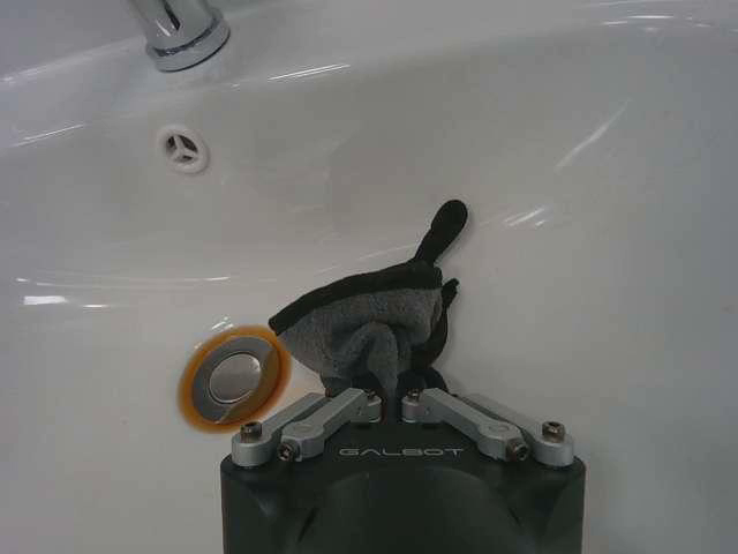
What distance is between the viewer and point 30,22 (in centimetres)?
29.9

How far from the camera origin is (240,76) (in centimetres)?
23.5

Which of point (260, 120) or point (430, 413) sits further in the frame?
point (260, 120)

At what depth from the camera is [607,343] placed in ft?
0.708

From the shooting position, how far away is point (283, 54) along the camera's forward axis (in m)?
0.235

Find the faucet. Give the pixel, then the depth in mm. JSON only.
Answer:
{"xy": [179, 28], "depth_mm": 246}

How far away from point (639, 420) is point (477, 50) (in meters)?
0.180

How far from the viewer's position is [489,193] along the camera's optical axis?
239 mm

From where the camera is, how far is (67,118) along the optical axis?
0.265 metres

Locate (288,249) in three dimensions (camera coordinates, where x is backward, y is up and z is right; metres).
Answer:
(-0.286, 0.019, -0.047)

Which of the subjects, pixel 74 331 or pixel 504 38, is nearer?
pixel 504 38

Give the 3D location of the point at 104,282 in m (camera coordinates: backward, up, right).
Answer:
(-0.320, -0.001, -0.185)

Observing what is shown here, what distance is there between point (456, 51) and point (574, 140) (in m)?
0.068

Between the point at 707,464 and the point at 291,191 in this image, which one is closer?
the point at 707,464

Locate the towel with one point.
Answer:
(363, 324)

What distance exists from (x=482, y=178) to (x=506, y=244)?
0.038 m

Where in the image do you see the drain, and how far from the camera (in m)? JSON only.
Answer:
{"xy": [232, 374], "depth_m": 0.278}

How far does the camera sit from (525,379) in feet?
0.736

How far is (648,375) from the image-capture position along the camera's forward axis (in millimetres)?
205

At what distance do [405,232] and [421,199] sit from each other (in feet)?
0.075
